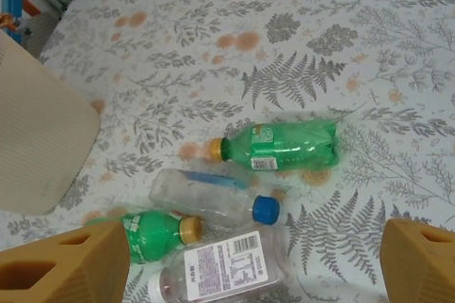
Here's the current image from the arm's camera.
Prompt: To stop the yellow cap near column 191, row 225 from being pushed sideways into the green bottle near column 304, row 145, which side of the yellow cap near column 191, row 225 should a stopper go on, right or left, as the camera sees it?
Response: right

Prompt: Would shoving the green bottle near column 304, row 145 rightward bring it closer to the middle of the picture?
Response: no

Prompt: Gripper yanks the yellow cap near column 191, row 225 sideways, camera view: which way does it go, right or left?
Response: right

